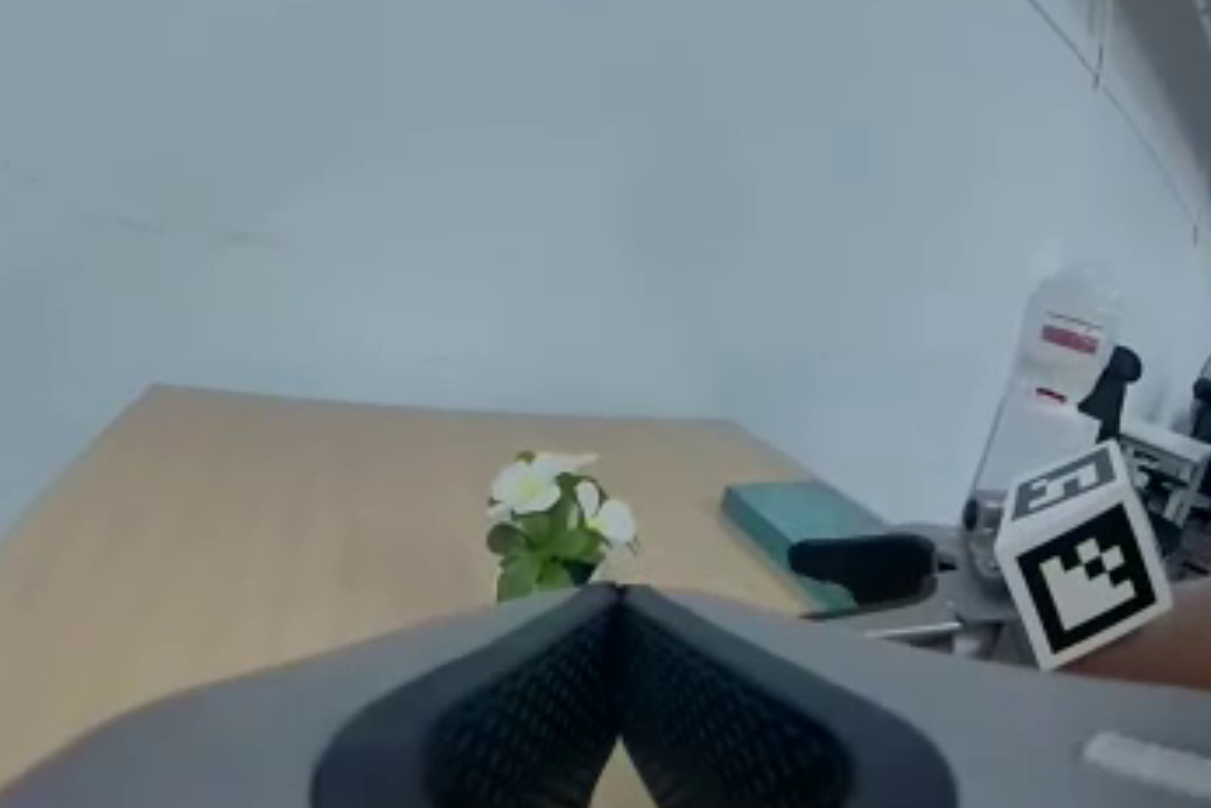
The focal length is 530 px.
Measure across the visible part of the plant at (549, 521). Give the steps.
Physical size ≈ 9.7 cm
Opposite edges: (489, 530), (627, 510)
Size in the image = sqrt((627 - 489)^2 + (530 - 510)^2) = 139 px
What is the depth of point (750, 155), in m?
0.957
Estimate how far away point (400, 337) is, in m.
0.790
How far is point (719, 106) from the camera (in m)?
0.907
